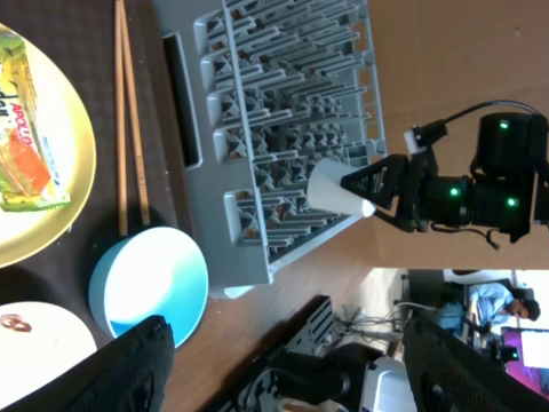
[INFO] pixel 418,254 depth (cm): 94.4
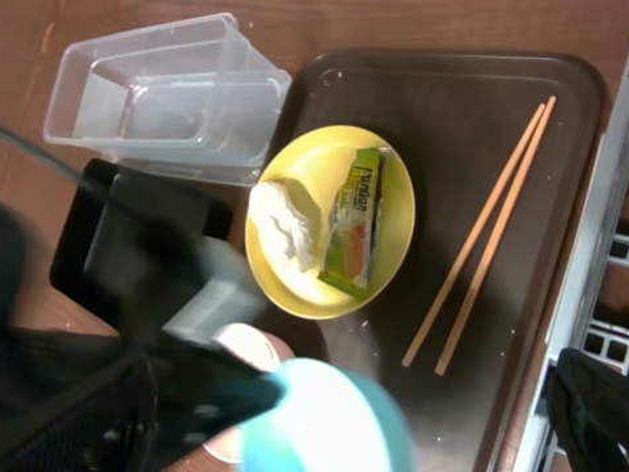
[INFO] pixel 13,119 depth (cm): 85.9
